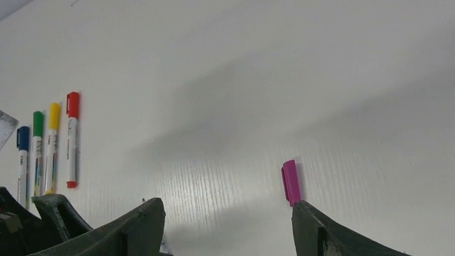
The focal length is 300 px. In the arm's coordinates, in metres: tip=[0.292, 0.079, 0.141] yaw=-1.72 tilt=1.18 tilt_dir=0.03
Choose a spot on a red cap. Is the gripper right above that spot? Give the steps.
Red cap: at (73, 97)
Going straight down, the gripper lands at: (296, 223)
Error right in the image: about -0.307 m
Error up in the image: about 0.184 m
Image right, in the arm's axes = (cos(yaw), sin(yaw)) = (cos(-1.72), sin(-1.72)) = (-0.149, -0.989)
Image up, in the arm's axes = (-sin(yaw), cos(yaw)) = (0.989, -0.149)
Move = error right * image right + error up * image up = -0.307 * (-0.149, -0.989) + 0.184 * (0.989, -0.149) = (0.228, 0.276) m
Target = tip + move = (0.292, 0.079) + (0.228, 0.276) = (0.520, 0.355) m
Distance to move = sqrt(0.228^2 + 0.276^2) = 0.358 m
Lined up (within 0.02 m)? 0.358 >= 0.02, so no
